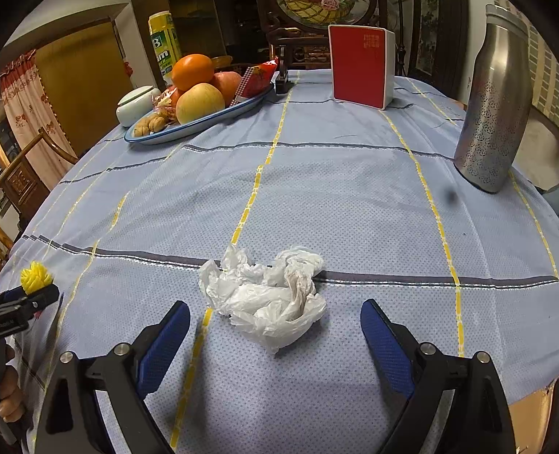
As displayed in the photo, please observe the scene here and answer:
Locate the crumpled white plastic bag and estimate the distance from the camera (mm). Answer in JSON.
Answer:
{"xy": [266, 295], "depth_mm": 100}

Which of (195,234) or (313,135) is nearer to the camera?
(195,234)

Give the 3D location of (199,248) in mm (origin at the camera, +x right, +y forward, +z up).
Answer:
(-58, 157, -15)

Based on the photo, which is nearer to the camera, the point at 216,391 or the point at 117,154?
the point at 216,391

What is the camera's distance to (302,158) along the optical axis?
21.6 centimetres

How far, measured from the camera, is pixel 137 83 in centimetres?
172.1

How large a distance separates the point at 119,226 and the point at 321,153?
22.1 centimetres

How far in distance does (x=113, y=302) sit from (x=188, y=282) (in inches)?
2.82

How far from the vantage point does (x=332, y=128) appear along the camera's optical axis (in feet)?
0.842

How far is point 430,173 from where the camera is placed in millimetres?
184

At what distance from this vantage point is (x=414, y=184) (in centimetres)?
17.5

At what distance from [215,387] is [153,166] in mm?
273

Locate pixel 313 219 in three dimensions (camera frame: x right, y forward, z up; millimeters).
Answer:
(25, 161, 5)

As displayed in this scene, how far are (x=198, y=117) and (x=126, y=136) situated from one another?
0.580 ft

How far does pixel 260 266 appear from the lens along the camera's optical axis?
111mm

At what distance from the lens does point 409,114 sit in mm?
283

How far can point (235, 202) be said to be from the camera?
18.4cm

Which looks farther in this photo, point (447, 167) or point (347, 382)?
point (447, 167)
